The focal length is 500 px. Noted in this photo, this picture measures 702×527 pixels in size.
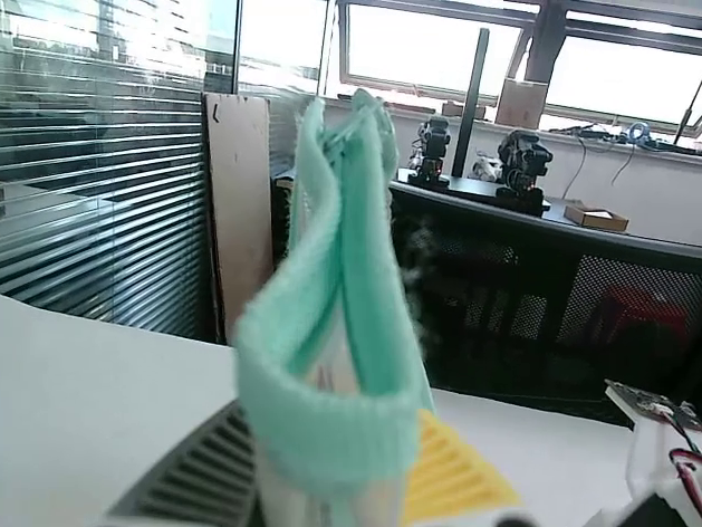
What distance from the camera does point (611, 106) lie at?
1981 mm

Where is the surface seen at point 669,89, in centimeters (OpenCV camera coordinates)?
(121.7, -66.4, 193.0)

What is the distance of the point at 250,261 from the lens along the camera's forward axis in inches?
54.12

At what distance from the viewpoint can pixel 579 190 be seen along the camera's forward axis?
199.7 centimetres

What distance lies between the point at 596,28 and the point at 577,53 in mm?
100

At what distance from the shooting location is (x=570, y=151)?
1969 millimetres

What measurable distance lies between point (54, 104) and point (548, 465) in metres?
0.775

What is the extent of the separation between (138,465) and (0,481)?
86 mm

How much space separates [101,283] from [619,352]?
0.827m

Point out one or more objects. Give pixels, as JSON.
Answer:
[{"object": "teal zip band", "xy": [342, 333]}]

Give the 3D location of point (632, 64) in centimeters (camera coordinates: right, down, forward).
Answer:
(106.5, -75.5, 191.4)

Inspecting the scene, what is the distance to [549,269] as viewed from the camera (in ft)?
2.059

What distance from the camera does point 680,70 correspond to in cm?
190.1

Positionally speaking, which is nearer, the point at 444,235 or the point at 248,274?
the point at 444,235

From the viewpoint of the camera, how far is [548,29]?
1.883 m

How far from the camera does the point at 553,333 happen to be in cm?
68.1

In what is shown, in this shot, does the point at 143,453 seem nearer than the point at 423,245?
Yes

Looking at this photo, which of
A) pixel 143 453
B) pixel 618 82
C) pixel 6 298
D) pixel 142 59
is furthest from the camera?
pixel 618 82
